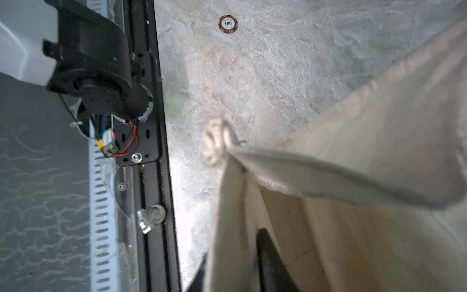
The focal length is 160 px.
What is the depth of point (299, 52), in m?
0.343
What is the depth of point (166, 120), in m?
0.305
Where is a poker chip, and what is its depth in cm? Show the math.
Location: (228, 23)
Opposite edges: (218, 24), (238, 24)
Span in pixels = 238 - 218 = 20 px
Real span: about 4.2 cm
Distance from the camera = focal length * real span / span in pixels = 160 * 4.2 / 20 = 33.6 cm
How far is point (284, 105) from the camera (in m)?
0.320
